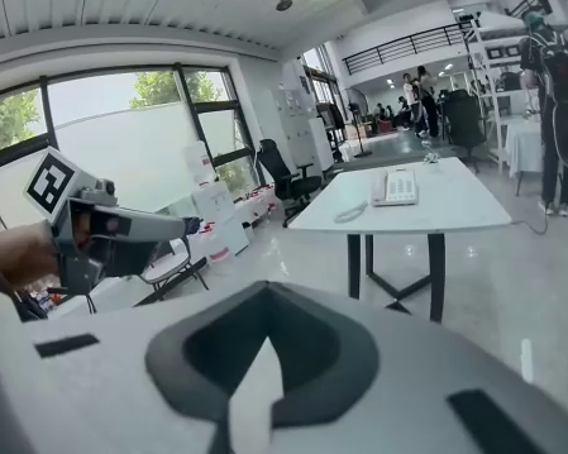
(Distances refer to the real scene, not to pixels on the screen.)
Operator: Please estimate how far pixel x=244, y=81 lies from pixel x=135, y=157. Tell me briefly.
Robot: About 2.03 m.
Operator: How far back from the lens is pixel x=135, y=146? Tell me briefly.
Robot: Estimated at 1.74 m.
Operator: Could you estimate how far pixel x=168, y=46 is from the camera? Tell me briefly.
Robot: About 1.45 m.
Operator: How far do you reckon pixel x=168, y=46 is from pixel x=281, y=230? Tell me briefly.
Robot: Around 2.79 m, point to point.
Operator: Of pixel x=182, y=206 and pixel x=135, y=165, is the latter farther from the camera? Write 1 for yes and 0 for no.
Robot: 0
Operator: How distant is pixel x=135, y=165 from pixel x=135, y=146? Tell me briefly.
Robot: Roughly 0.23 m.
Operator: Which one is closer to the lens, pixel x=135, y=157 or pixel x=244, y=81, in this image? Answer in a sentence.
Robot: It's pixel x=135, y=157.
